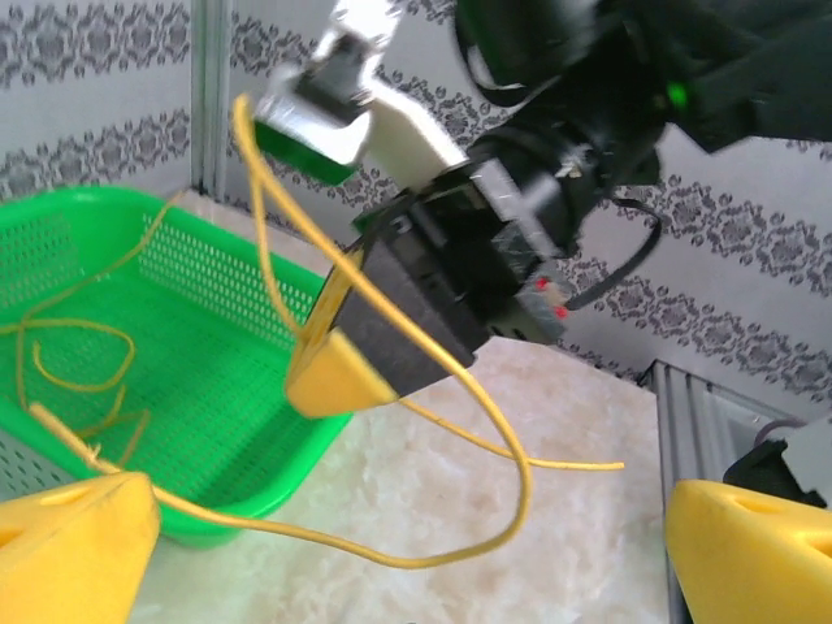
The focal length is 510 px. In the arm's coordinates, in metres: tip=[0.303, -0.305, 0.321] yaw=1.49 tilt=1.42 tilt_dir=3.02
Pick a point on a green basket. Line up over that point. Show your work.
Green basket: at (224, 442)
Where the gripper would land: below the image
Gap right in the image ≈ -0.089 m
Gap up in the image ≈ 0.237 m
Image right, in the arm's axes = (cos(yaw), sin(yaw)) = (cos(1.49), sin(1.49)) = (0.081, 0.997)
Image up, in the arm's axes = (-sin(yaw), cos(yaw)) = (-0.997, 0.081)
Move = gap right · image right + gap up · image up = -0.089 · (0.081, 0.997) + 0.237 · (-0.997, 0.081) = (-0.243, -0.070) m
New position = tip + move = (0.303, -0.305) + (-0.243, -0.070) = (0.060, -0.375) m
Distance to move = √((-0.243)² + (-0.070)²) = 0.253 m
Already lined up (within 0.02 m)? 0.253 ≥ 0.02, so no
